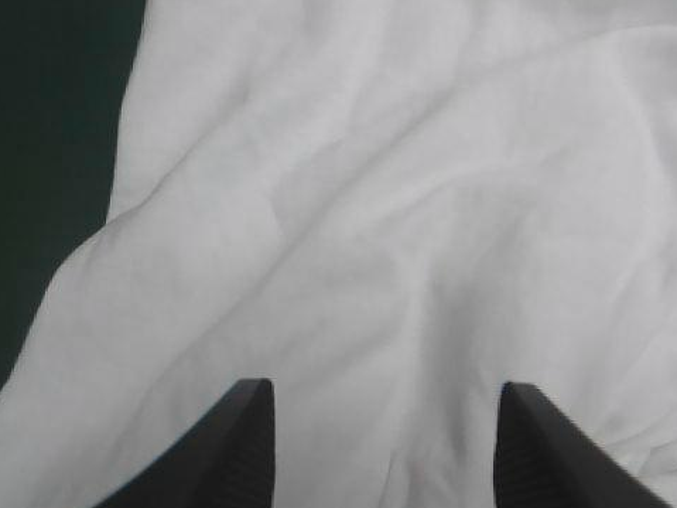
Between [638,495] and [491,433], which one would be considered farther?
[491,433]

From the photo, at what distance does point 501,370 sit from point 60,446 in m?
0.13

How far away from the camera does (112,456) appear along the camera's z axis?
0.658ft

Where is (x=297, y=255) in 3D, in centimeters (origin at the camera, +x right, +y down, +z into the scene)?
(-1.1, 0.0, 18.9)

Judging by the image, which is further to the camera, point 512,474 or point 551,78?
point 551,78

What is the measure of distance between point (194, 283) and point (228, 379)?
0.093ft

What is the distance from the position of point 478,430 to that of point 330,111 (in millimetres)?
94

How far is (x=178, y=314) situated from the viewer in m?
0.20

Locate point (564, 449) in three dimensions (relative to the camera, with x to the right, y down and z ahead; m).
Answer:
(0.030, 0.026, 0.093)

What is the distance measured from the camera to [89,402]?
20.5 cm

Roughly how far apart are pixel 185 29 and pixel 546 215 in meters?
0.12

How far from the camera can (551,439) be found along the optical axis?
9.5 centimetres

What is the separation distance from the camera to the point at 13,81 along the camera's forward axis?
0.21 metres

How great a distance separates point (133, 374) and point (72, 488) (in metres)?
0.03

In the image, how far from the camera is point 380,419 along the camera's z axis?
0.19m

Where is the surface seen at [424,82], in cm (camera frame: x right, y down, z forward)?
(2.4, -4.7, 19.1)

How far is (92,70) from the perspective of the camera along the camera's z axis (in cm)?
20.8

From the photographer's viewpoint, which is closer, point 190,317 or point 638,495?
point 638,495

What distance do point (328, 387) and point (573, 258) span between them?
75 millimetres

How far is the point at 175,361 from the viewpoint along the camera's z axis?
0.20m

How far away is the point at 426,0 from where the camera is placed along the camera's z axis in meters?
0.19
